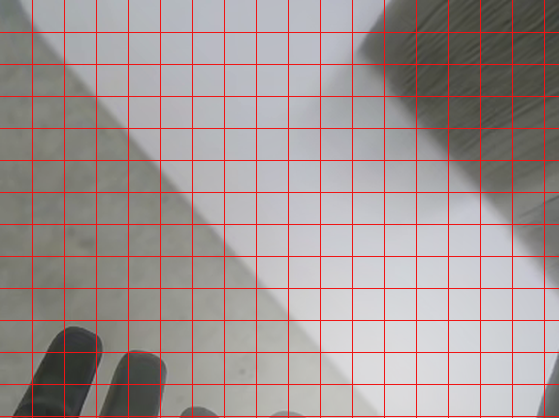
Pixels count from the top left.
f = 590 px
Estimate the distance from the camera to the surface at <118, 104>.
about 0.594 m
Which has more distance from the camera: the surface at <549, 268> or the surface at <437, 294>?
the surface at <437, 294>
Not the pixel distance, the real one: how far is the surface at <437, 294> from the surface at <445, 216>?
about 0.085 m
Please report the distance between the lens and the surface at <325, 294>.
about 0.522 m
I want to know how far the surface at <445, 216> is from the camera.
about 0.315 m
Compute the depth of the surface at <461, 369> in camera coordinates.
about 0.429 m
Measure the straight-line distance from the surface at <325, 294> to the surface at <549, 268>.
about 0.262 m
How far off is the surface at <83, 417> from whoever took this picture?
about 0.542 m
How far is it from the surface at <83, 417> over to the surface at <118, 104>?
about 0.302 m
